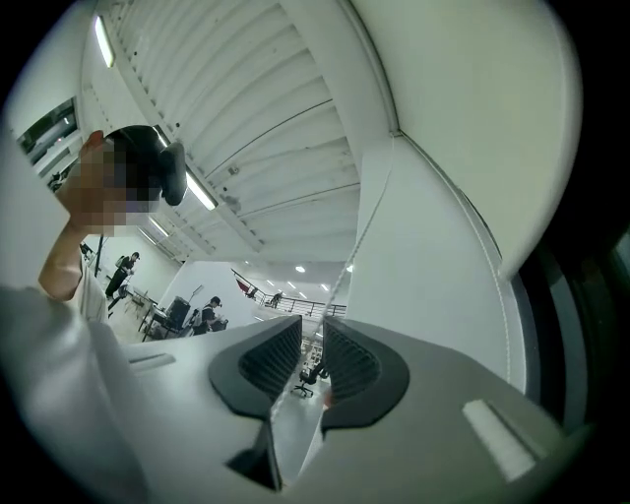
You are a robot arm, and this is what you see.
Q1. Guess how far the spot at pixel (244, 232) is from the lens. Tell me briefly.
A1. Looks like 2.2 meters.

Q2. If I drew a straight line from the spot at pixel (433, 313) to the spot at pixel (217, 260), how long would it be? Tell me briefly.
A2. Estimated: 3.8 meters.

Q3. How do the spot at pixel (217, 260) and the spot at pixel (305, 238) compare, which is closer to the camera? Tell me briefly.
A3. The spot at pixel (305, 238), by the look of it.

Q4. Measure the straight-line distance from the spot at pixel (244, 232) to the spot at pixel (303, 250). Tell me briefly.
A4. It's about 1.0 meters.

Q5. What's the depth of the spot at pixel (303, 250) in this frame? Tell me briefly.
A5. The depth is 2.0 meters.

Q6. Give the depth of the spot at pixel (279, 189) relative to the camera. Tell me briefly.
A6. About 1.5 meters from the camera.

